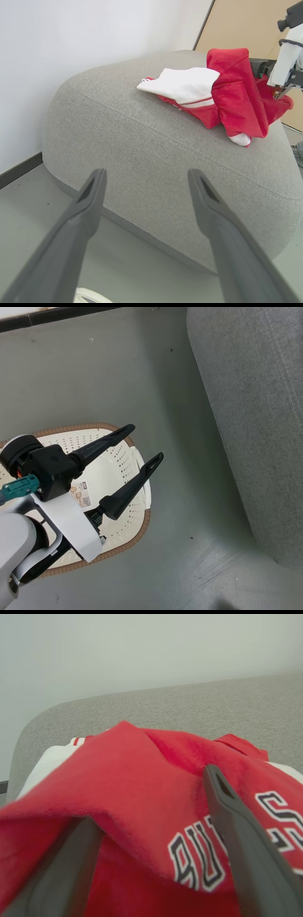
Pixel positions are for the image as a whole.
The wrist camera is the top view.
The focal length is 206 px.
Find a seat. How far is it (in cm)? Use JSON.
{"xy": [155, 159], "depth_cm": 35.8}
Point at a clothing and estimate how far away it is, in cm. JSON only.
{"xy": [240, 97], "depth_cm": 33.0}
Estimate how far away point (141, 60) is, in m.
0.593
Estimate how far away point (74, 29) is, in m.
0.502
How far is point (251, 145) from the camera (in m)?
0.376
